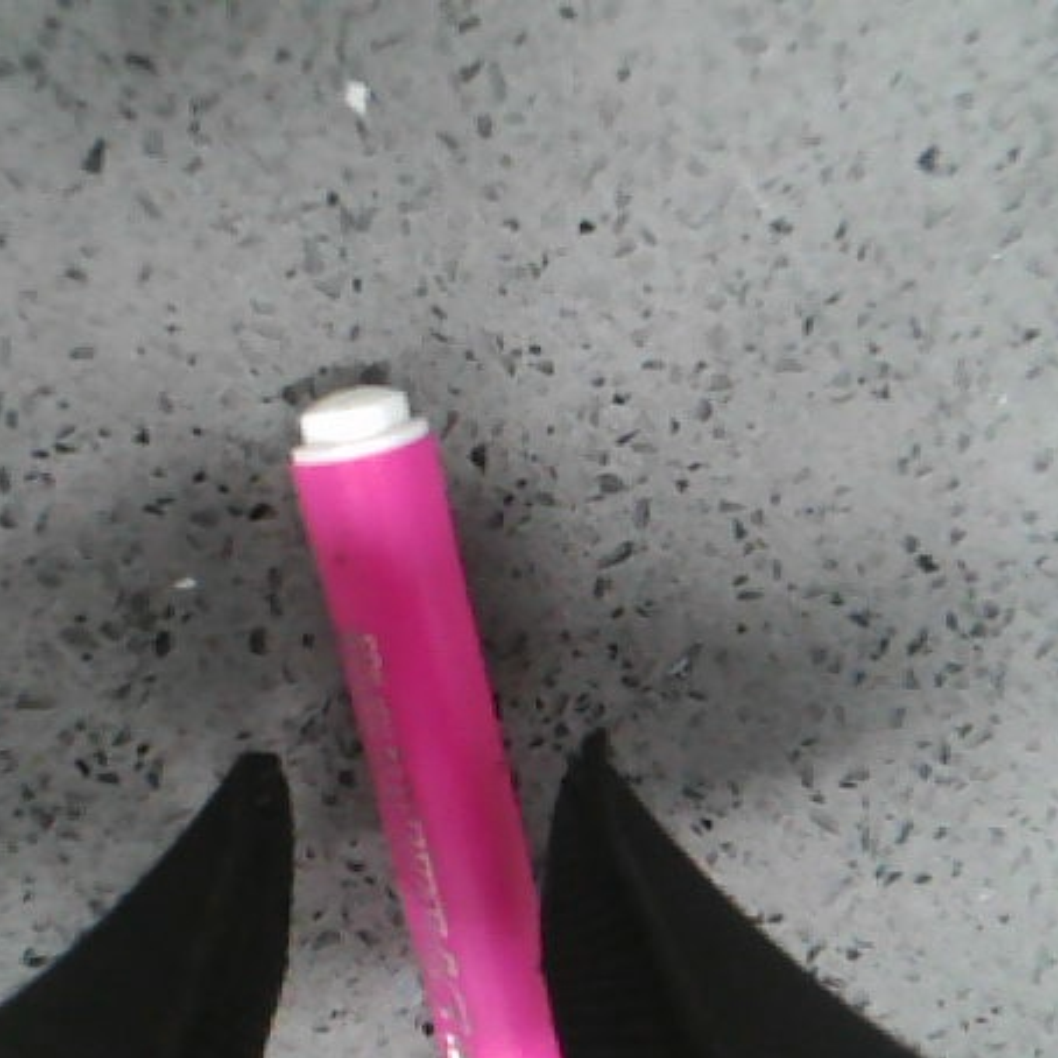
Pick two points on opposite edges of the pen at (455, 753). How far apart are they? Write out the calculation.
Real span ≈ 1.5 cm
Edge pixels: (370, 773), (502, 743)
Span in the image = √((502 − 370)² + (773 − 743)²) = 135 px
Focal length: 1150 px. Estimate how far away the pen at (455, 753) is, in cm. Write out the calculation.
Distance = focal length × real span ÷ span in the image = 1150 × 1.5 ÷ 135 = 12.8 cm
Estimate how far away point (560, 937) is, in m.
0.11
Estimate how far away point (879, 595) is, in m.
0.15
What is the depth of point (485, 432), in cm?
13.4
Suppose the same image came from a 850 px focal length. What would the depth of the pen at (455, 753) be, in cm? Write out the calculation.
Distance = focal length × real span ÷ span in the image = 850 × 1.5 ÷ 135 = 9.4 cm
